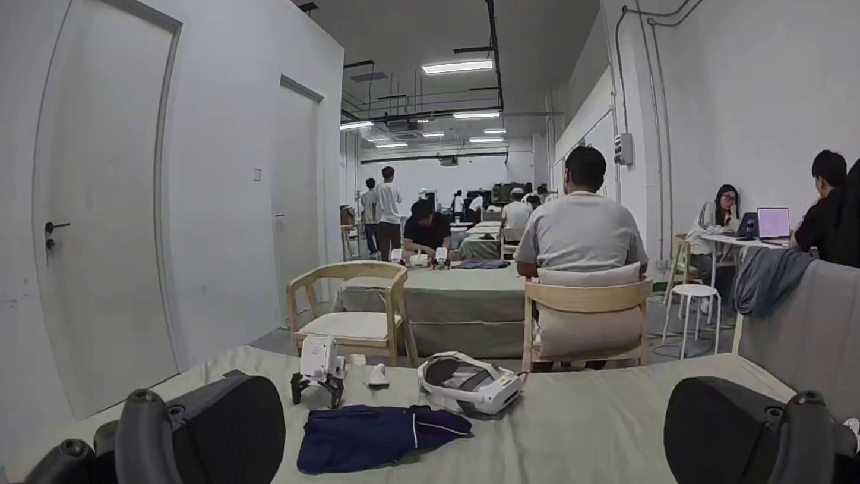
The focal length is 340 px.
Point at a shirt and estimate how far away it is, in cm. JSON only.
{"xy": [584, 231], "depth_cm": 130.5}
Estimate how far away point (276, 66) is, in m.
2.499
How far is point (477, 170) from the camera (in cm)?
746.9
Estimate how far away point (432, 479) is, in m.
0.548
